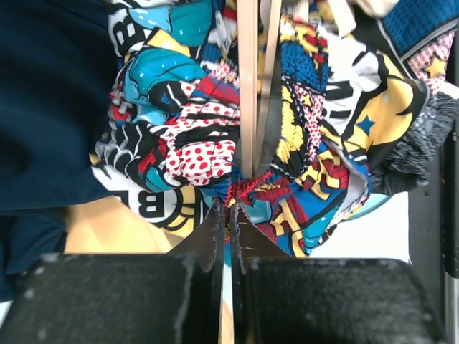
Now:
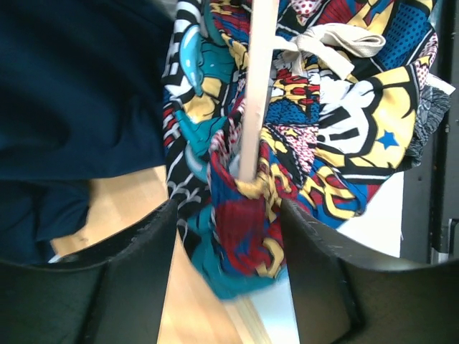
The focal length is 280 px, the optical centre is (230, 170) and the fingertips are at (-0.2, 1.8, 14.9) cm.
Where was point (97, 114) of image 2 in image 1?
[59, 135]
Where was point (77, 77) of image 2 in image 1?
[24, 96]
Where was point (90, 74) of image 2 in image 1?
[41, 92]
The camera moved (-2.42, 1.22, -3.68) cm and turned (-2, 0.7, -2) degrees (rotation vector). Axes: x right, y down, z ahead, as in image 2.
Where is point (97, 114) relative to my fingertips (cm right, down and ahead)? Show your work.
Match in image 1: (59, 135)
Lens distortion: small
With the camera's turn undone = (59, 135) rotated by (2, -0.7, 2) degrees = (55, 119)
Shift in x = 55 − 97 = -42 px
Pixels from centre = 55 − 230 = -175 px
Depth = (focal length × move right − pixels from centre × move ahead) / shift = (280 × (-2.42) − (-175) × (-3.68)) / (-42) = (-677.6 − 644) / (-42) = -1321.6 / (-42) = 31.5 cm
Right of the camera = (x − centre x) × depth / focal length = (97 − 230) × 31.5 / 280 = -15.0 cm
Down from the camera = (y − centre y) × depth / focal length = (114 − 170) × 31.5 / 280 = -6.3 cm
Offset = (right, down, depth) − fingertips = (-15.0, -6.3, 31.5) − (-0.2, 1.8, 14.9) = (-14.8, -8.1, 16.6) cm
Would the fingertips close on that exact spot? no
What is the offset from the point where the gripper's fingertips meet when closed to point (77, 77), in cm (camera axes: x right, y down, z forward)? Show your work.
Match in image 1: (24, 96)
Lens distortion: small
With the camera's turn undone = (24, 96) rotated by (2, -0.7, 2) degrees = (19, 77)
Shift in x = 19 − 77 = -58 px
Pixels from centre = 19 − 230 = -211 px
Depth = (focal length × move right − pixels from centre × move ahead) / shift = (280 × (-2.42) − (-211) × (-3.68)) / (-58) = (-677.6 − 776.48) / (-58) = -1454.08 / (-58) = 25.1 cm
Right of the camera = (x − centre x) × depth / focal length = (77 − 230) × 25.1 / 280 = -13.7 cm
Down from the camera = (y − centre y) × depth / focal length = (77 − 170) × 25.1 / 280 = -8.3 cm
Offset = (right, down, depth) − fingertips = (-13.7, -8.3, 25.1) − (-0.2, 1.8, 14.9) = (-13.5, -10.1, 10.2) cm
Would the fingertips close on that exact spot? no
